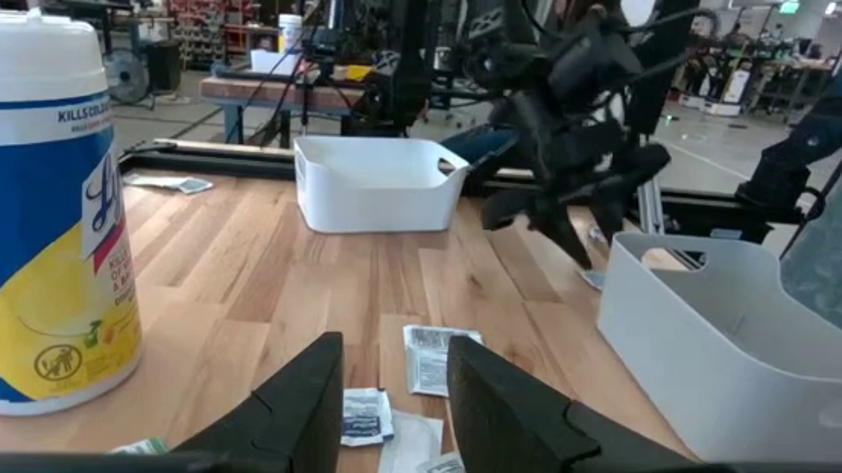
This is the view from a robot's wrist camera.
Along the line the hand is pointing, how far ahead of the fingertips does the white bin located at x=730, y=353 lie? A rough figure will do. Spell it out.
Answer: Fourteen centimetres.
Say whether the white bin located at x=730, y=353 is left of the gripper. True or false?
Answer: False.
